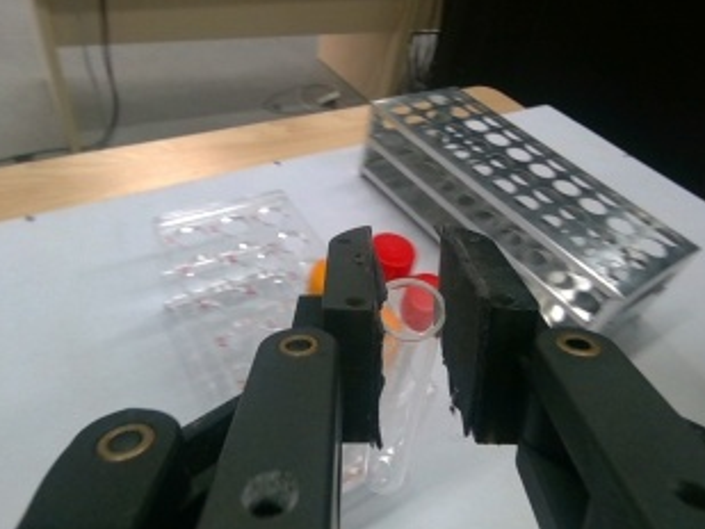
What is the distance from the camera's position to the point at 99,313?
11.91 inches

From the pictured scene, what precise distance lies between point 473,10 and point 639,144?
2.075ft

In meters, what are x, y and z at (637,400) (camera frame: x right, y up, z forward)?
(0.035, -0.017, 0.060)

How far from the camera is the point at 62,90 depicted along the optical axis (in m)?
1.421

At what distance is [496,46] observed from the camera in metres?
1.394

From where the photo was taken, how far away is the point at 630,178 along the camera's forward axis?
21.16 inches

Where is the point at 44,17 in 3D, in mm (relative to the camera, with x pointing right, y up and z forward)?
(-797, 641, 1265)

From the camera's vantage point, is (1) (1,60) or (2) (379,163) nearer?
(2) (379,163)

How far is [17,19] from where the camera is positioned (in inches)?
87.85

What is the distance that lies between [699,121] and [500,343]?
1.205 metres

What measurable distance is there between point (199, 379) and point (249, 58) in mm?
2250

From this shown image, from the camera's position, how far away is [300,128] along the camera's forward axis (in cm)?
53.8

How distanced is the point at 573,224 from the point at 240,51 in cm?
229.7

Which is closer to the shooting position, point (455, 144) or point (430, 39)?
point (455, 144)

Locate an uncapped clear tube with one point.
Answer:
[402, 377]

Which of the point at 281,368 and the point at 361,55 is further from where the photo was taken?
the point at 361,55

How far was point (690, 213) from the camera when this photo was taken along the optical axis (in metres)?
0.504

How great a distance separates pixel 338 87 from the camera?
2.178m
